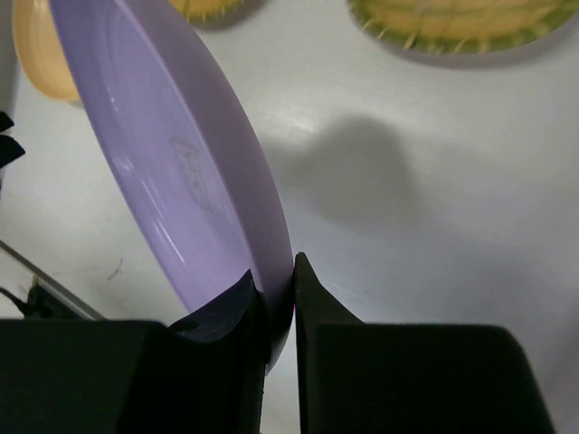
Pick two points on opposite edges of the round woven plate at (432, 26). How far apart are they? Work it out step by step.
Real size ≈ 12.9 cm
Edges: (362, 26), (557, 26)
Size in pixels = 557 - 362 = 195 px
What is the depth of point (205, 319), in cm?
8.0
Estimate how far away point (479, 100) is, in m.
0.277
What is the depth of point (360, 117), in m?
0.316
